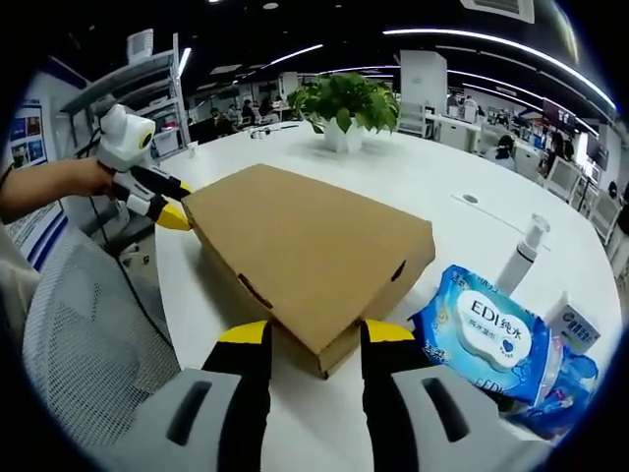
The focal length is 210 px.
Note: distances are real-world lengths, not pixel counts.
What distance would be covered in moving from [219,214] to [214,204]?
32mm

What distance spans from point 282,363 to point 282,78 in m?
7.202

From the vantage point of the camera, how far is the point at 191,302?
22.4cm

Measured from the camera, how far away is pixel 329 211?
19.3 cm

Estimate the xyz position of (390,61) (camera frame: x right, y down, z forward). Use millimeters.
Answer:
(2131, -4842, 4090)

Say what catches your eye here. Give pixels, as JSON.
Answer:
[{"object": "wipes pack", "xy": [482, 335]}, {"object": "spray bottle", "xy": [521, 251]}]

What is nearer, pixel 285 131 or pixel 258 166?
pixel 258 166

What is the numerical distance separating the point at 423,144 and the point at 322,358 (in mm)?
987

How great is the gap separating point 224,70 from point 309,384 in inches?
278.95

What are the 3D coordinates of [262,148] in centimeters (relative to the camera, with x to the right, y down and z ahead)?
(-22.9, -36.3, 83.4)

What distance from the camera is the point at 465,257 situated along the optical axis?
0.251m

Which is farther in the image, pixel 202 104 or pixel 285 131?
pixel 202 104

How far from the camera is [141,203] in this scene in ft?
0.602

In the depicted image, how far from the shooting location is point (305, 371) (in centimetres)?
15.9

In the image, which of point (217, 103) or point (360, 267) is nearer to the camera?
point (360, 267)

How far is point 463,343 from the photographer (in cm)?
12.5

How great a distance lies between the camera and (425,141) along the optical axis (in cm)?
85.9

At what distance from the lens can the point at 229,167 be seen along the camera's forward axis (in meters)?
0.663
